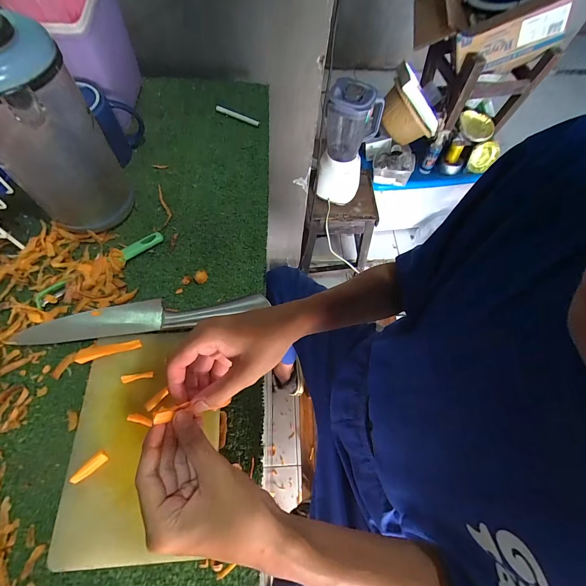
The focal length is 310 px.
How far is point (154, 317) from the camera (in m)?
0.363
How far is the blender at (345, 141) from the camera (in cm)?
107.8
